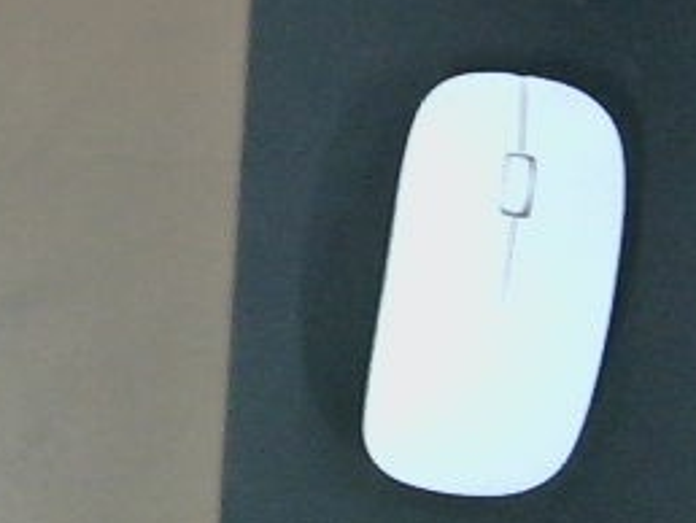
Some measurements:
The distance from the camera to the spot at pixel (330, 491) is 35 centimetres.
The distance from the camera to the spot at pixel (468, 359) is 33 centimetres.
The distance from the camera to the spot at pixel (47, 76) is 32 centimetres.
